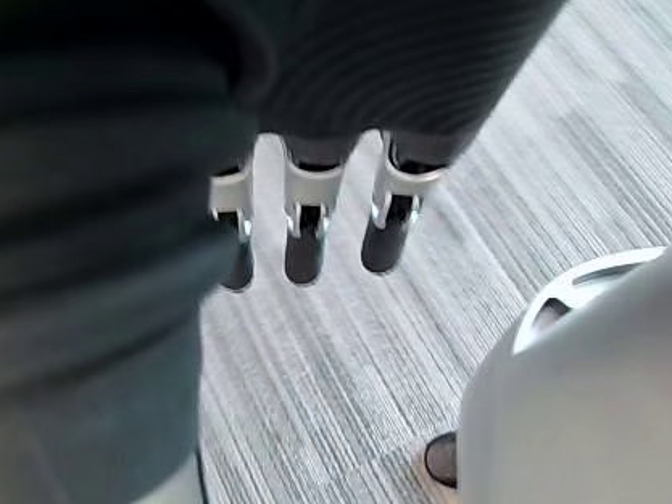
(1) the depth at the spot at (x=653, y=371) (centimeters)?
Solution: Approximately 12.4 centimeters
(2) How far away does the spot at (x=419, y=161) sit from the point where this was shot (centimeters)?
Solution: Approximately 13.8 centimeters
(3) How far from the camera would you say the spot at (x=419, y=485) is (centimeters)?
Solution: Approximately 51.8 centimeters
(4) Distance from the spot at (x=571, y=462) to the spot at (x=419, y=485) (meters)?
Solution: Approximately 0.429 meters
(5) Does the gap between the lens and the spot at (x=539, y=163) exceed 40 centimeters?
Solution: Yes
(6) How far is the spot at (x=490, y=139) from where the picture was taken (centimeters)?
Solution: Approximately 61.8 centimeters
